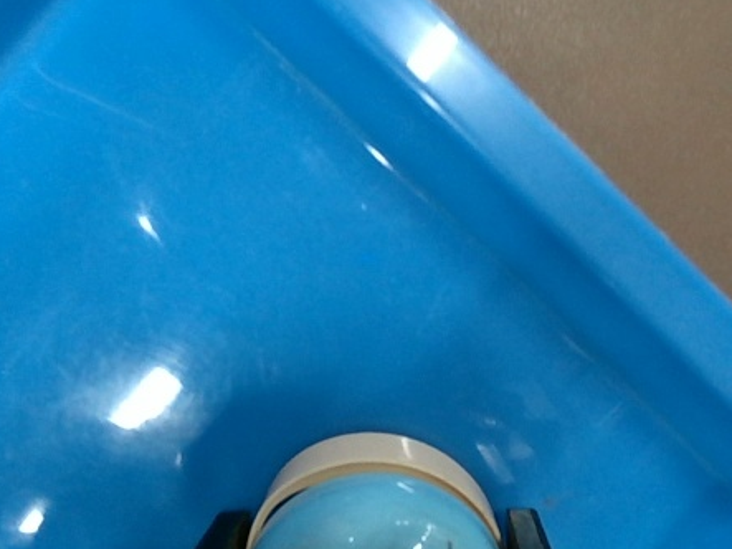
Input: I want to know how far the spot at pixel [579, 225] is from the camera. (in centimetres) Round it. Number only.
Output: 12
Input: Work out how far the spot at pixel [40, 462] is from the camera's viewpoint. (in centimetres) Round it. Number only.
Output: 16
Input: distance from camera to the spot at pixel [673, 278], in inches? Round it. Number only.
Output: 5
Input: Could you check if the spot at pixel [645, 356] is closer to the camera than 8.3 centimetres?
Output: No.
